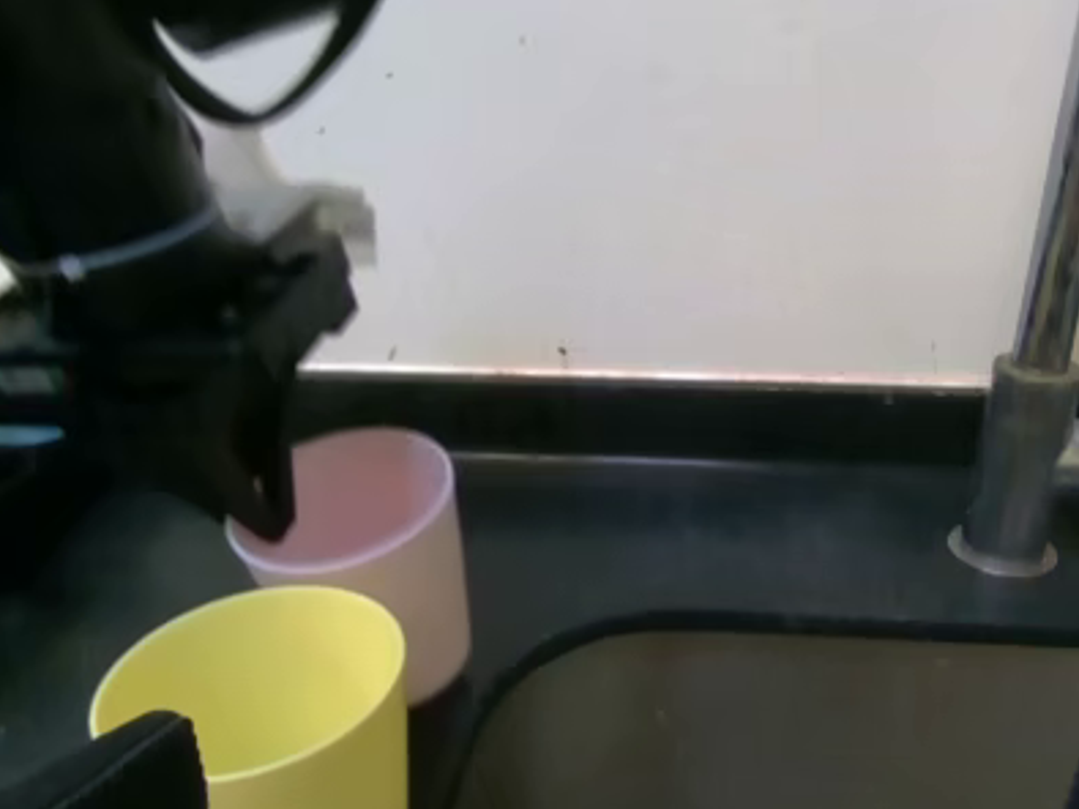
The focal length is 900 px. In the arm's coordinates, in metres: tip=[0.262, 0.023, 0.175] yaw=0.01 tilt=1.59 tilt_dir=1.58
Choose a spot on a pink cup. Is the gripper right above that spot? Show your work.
Pink cup: pixel (367, 558)
Where the gripper would land: below the image
Error right in the image ~ -0.094 m
Error up in the image ~ 0.162 m
Image right, in the arm's axes = (cos(yaw), sin(yaw)) = (cos(0.01), sin(0.01)) = (1.000, 0.010)
Image up, in the arm's axes = (-sin(yaw), cos(yaw)) = (-0.010, 1.000)
Move = error right * image right + error up * image up = -0.094 * (1.000, 0.010) + 0.162 * (-0.010, 1.000) = (-0.096, 0.161) m
Target = tip + move = (0.262, 0.023) + (-0.096, 0.161) = (0.166, 0.184) m
Length of the move = sqrt((-0.096)**2 + 0.161**2) = 0.187 m
Lined up (within 0.02 m)? 0.187 >= 0.02, so no
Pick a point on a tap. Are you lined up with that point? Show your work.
Tap: pixel (1058, 323)
Where the gripper would land: below the image
Error right in the image ~ 0.161 m
Error up in the image ~ 0.278 m
Image right, in the arm's axes = (cos(yaw), sin(yaw)) = (cos(0.01), sin(0.01)) = (1.000, 0.010)
Image up, in the arm's axes = (-sin(yaw), cos(yaw)) = (-0.010, 1.000)
Move = error right * image right + error up * image up = 0.161 * (1.000, 0.010) + 0.278 * (-0.010, 1.000) = (0.158, 0.280) m
Target = tip + move = (0.262, 0.023) + (0.158, 0.280) = (0.420, 0.303) m
Length of the move = sqrt(0.158**2 + 0.280**2) = 0.322 m
Lined up (within 0.02 m)? 0.322 >= 0.02, so no
